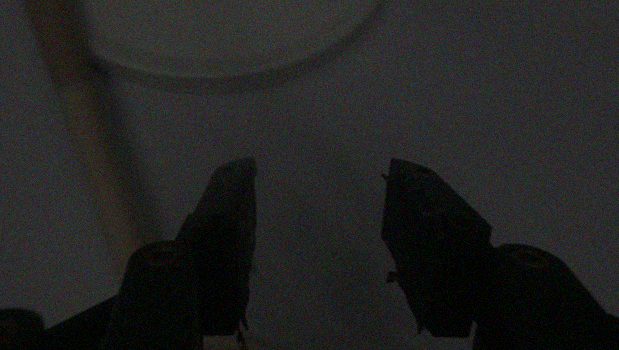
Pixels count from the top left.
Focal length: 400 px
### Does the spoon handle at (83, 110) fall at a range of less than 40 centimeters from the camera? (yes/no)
Yes.

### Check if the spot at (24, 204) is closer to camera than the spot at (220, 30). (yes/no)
Yes.

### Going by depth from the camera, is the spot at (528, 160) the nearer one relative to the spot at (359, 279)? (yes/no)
No.

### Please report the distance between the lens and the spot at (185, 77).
I'd say 18.5 centimeters.

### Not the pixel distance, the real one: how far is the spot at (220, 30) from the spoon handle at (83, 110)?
approx 7.8 centimeters

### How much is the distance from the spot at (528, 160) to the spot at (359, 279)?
About 10.5 centimeters, straight-line.

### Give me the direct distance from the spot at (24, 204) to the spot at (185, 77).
~9.0 centimeters

